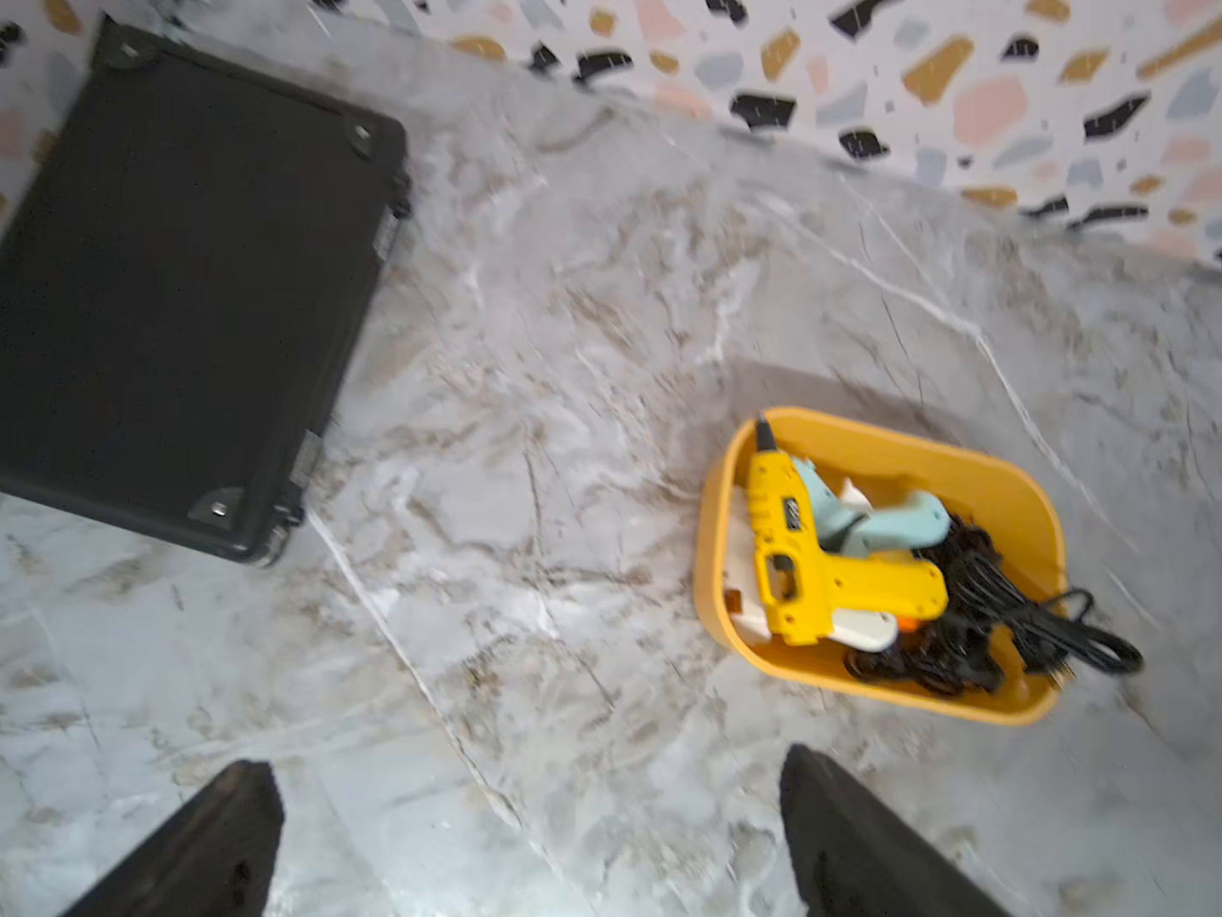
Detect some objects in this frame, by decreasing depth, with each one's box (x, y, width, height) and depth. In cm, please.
1. yellow plastic bin: [694, 407, 374, 318]; 41.2 cm
2. light blue glue gun: [794, 458, 156, 101]; 39.4 cm
3. black power cable: [845, 516, 299, 181]; 37.7 cm
4. yellow glue gun: [745, 418, 201, 227]; 34.2 cm

